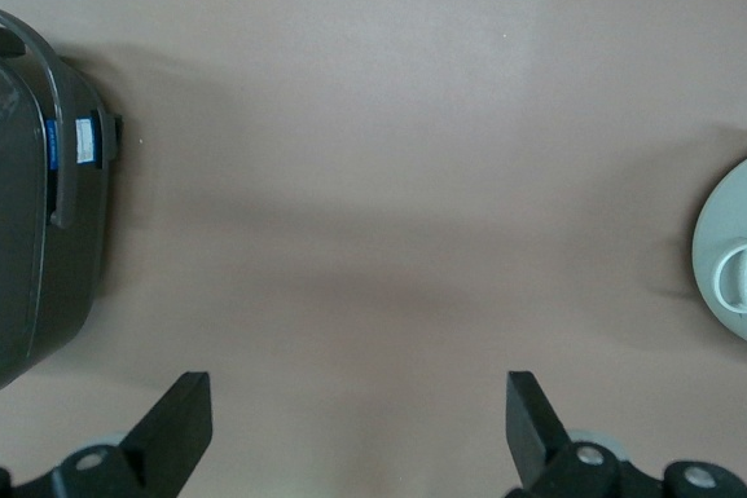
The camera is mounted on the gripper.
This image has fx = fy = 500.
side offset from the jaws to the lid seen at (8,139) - Left by 0.322 m.
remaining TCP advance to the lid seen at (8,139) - 0.275 m.
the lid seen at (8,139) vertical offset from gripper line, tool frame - Up by 0.085 m.
